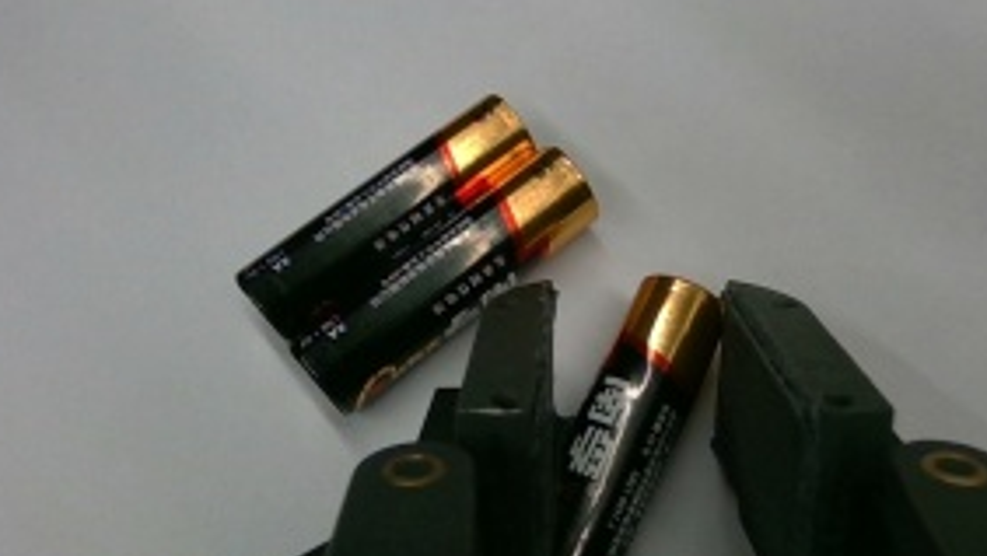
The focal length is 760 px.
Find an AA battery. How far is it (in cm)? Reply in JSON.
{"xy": [631, 417], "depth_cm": 10.5}
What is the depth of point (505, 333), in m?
0.084
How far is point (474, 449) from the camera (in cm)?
7.2
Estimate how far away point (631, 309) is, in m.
0.116
